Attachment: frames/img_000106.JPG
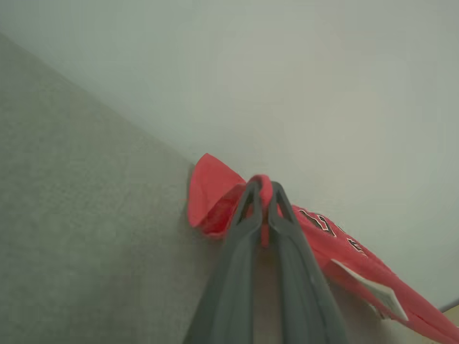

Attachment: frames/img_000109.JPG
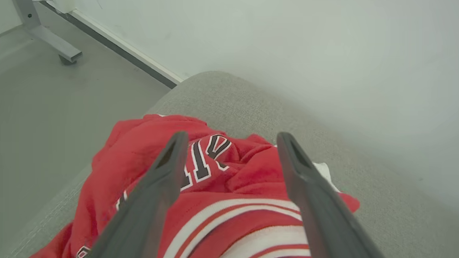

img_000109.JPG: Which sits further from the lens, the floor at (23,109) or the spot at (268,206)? The floor at (23,109)
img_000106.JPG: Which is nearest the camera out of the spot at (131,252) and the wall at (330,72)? The spot at (131,252)
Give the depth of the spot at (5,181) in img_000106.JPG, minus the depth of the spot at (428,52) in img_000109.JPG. -23.5 cm
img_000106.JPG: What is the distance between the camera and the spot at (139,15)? Approximately 34.6 cm
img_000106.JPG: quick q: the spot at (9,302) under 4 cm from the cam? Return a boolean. False
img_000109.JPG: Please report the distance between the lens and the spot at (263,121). Approximately 34.5 cm
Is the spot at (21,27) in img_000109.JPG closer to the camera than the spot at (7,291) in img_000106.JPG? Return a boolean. False
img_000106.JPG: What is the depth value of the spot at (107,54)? Approximately 36.9 cm
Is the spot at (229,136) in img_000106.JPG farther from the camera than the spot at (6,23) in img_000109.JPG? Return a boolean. False
